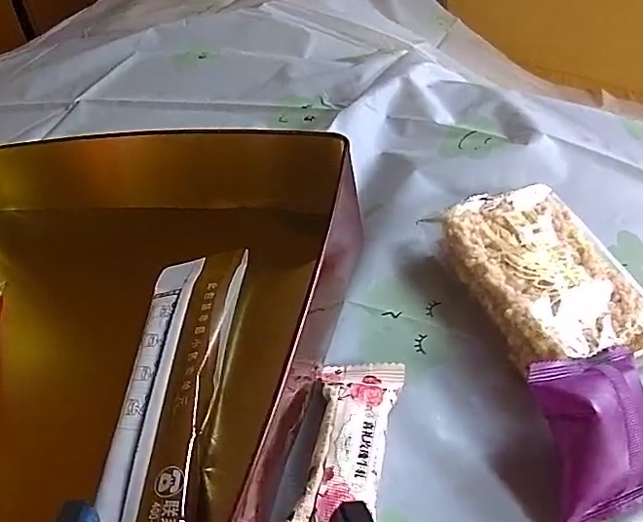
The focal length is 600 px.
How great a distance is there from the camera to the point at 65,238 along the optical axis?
0.334 metres

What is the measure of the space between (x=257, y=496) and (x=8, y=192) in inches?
11.18

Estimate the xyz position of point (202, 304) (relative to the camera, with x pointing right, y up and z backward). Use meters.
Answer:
(-0.051, -0.018, -0.253)

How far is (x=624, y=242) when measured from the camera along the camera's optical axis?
30.1cm

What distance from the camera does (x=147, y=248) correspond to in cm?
31.6

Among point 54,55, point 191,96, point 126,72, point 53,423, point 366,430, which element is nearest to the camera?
point 366,430

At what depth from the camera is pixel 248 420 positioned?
23.3cm

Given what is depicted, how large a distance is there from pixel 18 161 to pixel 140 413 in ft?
0.682

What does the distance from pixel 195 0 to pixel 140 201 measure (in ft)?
1.443

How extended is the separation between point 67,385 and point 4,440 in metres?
0.039

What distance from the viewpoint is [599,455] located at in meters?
0.187

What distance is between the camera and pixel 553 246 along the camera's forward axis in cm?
26.8

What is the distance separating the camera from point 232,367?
0.823 ft

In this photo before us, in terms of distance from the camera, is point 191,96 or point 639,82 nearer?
point 191,96

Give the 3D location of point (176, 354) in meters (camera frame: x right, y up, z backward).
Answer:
(-0.058, -0.037, -0.234)

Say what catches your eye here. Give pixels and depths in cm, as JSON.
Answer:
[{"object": "gold tin", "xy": [71, 182], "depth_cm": 34.0}, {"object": "cloth-covered table", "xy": [519, 143], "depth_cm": 35.3}]

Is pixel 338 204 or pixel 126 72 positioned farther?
pixel 126 72

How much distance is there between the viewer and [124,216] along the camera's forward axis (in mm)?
340
